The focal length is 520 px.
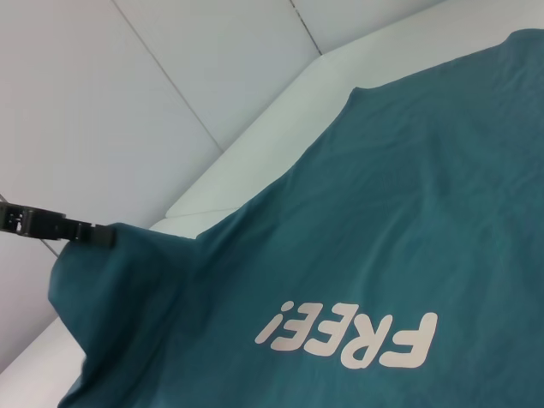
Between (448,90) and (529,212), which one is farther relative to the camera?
(448,90)

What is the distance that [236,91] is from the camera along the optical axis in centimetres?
113.6

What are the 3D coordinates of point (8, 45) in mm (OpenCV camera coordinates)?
(-429, -258, 857)

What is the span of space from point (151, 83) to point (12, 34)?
0.246m

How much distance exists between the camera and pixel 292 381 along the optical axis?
0.399 meters

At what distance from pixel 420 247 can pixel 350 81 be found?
58.5 centimetres

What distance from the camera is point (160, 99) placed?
1.023 m

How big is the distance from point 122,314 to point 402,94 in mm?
476

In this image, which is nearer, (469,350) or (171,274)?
(469,350)

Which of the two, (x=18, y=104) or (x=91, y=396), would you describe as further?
(x=18, y=104)

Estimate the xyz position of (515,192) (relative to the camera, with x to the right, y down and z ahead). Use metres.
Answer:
(0.198, -0.009, 0.424)

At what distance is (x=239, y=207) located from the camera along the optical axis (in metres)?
0.722

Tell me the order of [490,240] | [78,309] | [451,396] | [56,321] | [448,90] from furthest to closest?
[56,321] → [448,90] → [78,309] → [490,240] → [451,396]

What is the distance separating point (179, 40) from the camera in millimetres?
1053

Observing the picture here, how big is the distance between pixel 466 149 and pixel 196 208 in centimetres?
49.8

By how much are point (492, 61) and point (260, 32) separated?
645 millimetres

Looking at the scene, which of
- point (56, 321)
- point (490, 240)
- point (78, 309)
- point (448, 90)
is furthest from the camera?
point (56, 321)

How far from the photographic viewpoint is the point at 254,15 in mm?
1172

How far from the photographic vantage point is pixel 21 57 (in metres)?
0.869

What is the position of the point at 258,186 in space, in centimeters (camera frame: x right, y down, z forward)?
(-2.1, -2.7, 80.3)

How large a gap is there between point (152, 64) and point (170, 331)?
617mm

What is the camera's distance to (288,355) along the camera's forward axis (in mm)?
428

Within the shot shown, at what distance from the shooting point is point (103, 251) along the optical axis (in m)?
0.550
